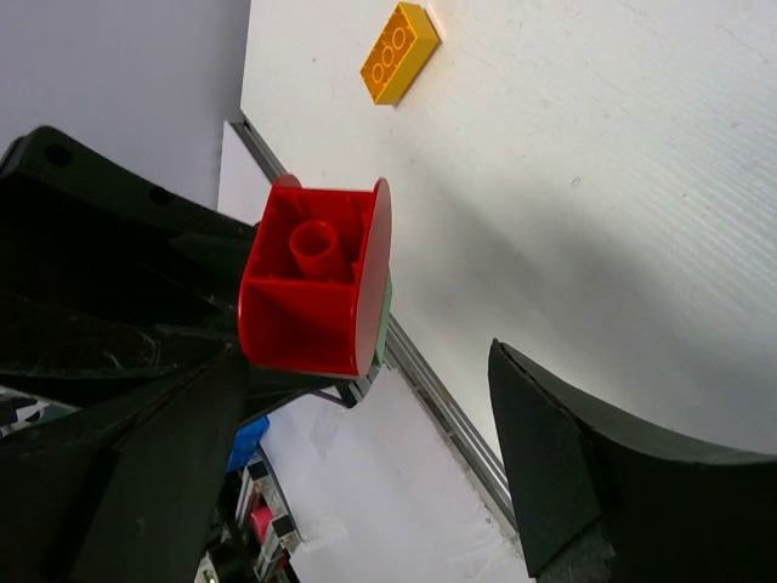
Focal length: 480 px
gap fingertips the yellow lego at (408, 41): 256 millimetres
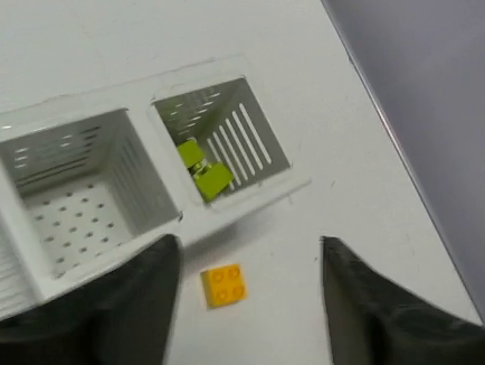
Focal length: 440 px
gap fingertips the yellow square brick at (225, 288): 237 millimetres
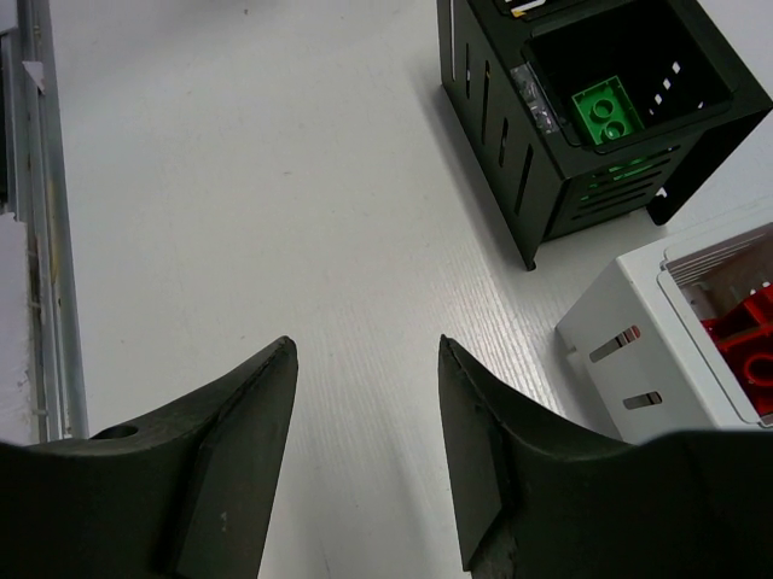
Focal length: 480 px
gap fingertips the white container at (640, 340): 143 millimetres
